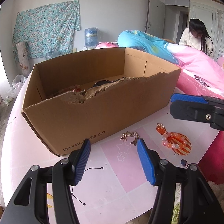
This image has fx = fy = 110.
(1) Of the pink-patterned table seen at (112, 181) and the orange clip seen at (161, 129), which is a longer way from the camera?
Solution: the orange clip
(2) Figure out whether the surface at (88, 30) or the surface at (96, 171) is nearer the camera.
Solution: the surface at (96, 171)
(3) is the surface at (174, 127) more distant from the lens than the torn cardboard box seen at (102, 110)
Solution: yes
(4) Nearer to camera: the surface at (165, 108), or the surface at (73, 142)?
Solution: the surface at (73, 142)
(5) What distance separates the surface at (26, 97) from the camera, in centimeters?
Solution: roughly 9.5cm
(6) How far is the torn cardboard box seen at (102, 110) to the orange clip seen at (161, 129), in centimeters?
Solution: roughly 14.4cm
